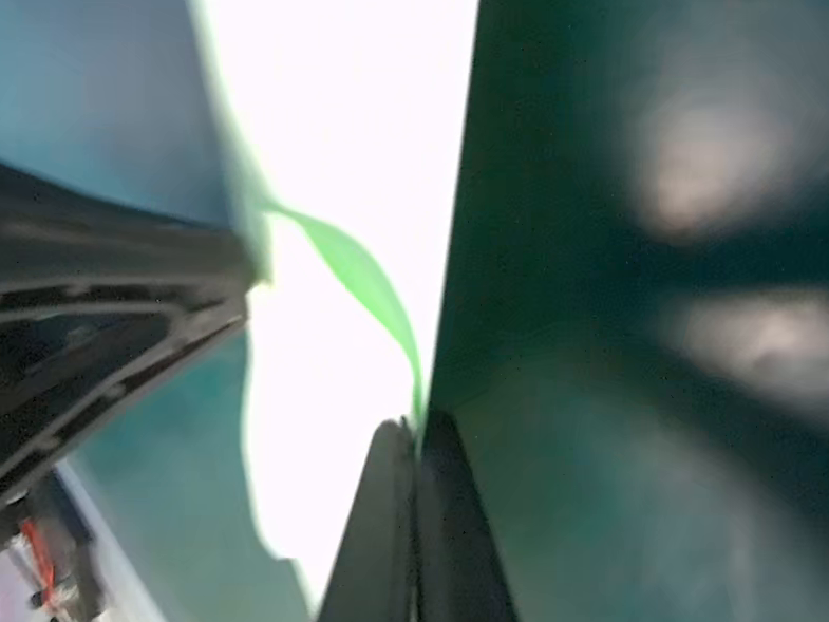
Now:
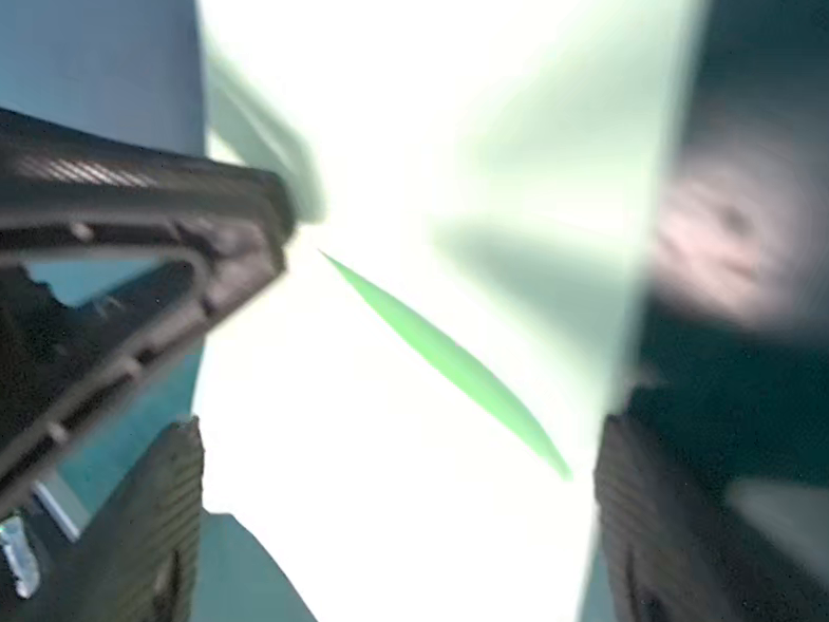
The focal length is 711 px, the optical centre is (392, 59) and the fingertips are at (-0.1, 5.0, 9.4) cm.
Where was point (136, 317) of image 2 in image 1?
[123, 354]
